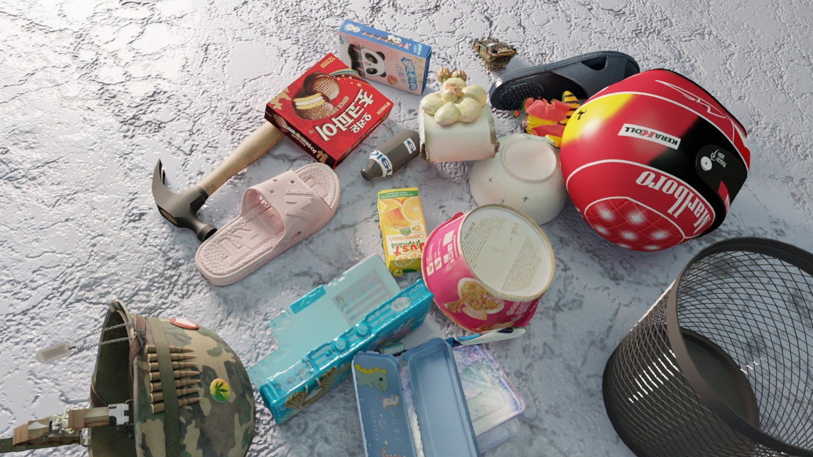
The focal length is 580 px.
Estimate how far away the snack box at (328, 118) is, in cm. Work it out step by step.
Edges: (293, 81), (363, 141)
Physical size ≈ 14.3 cm
Size in the image = √((363 - 293)² + (141 - 81)²) = 92 px
Distance = focal length × physical size / size in the image = 580 × 14.3 / 92 = 90.2 cm
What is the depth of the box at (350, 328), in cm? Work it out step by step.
Edges: (262, 399), (423, 283)
Physical size ≈ 24.2 cm
Size in the image = √((423 - 262)² + (399 - 283)²) = 198 px
Distance = focal length × physical size / size in the image = 580 × 24.2 / 198 = 70.9 cm
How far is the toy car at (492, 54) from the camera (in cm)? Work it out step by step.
Edges: (474, 50), (516, 50)
Physical size ≈ 7.3 cm
Size in the image = 516 - 474 = 42 px
Distance = focal length × physical size / size in the image = 580 × 7.3 / 42 = 100.8 cm
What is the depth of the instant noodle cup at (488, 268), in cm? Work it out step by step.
Edges: (421, 266), (555, 266)
Physical size ≈ 17.5 cm
Size in the image = 555 - 421 = 134 px
Distance = focal length × physical size / size in the image = 580 × 17.5 / 134 = 75.7 cm
